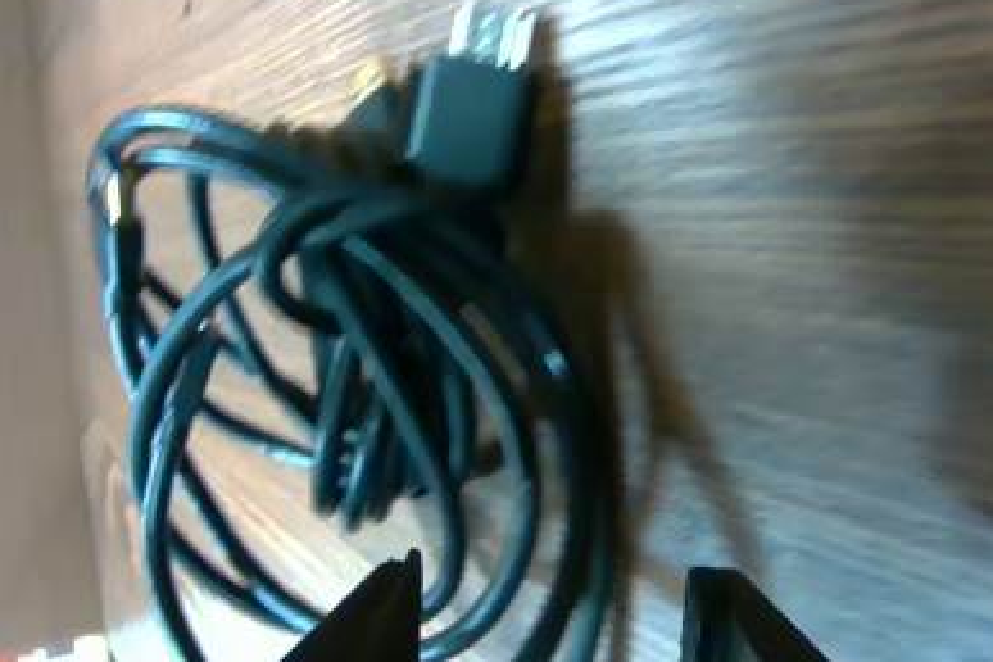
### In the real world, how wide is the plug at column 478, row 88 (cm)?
About 2.1 centimetres, judging by the image.

